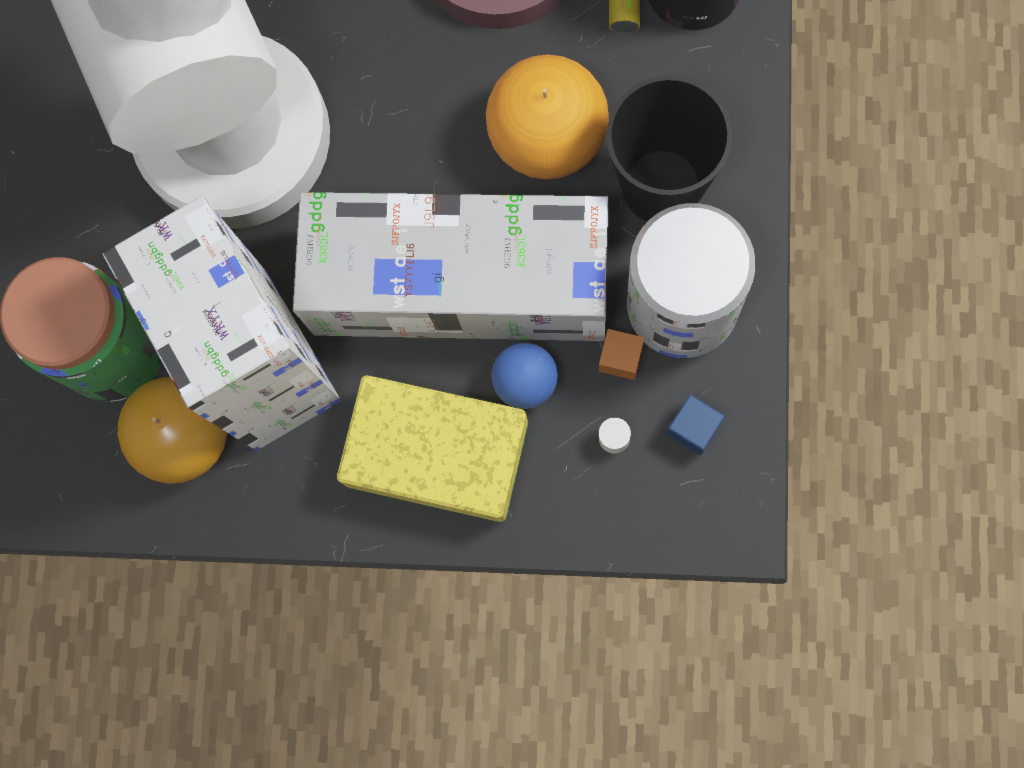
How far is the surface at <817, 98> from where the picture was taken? That's 188.4 centimeters.
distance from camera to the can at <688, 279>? The can at <688, 279> sits about 88.5 centimeters away.
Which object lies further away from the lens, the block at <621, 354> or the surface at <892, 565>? I'd go with the surface at <892, 565>.
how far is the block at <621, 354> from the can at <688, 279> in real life About 9.8 centimeters, straight-line.
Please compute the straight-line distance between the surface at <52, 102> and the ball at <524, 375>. The distance is about 39.3 centimeters.
